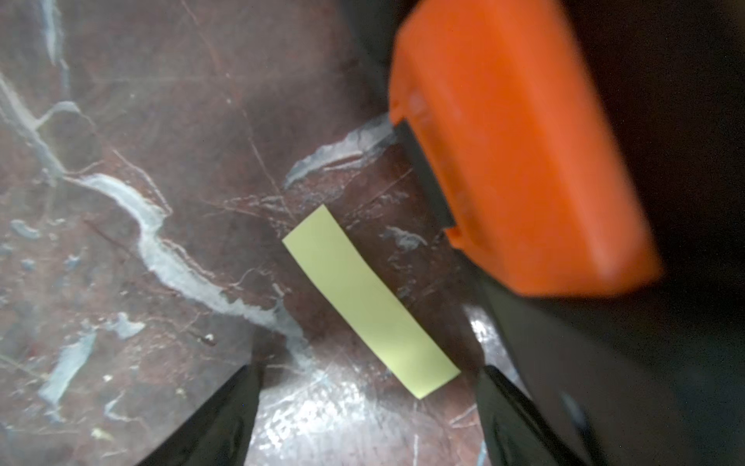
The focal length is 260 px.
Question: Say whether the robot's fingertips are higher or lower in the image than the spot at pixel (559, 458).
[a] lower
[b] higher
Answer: [b]

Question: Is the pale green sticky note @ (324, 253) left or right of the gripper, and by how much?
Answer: 1.6 cm to the left.

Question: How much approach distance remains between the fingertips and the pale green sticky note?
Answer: 1.7 cm.

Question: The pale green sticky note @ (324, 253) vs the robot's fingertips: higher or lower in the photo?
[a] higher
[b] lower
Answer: [a]

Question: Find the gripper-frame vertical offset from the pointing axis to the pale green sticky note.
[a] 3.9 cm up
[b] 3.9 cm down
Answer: [a]

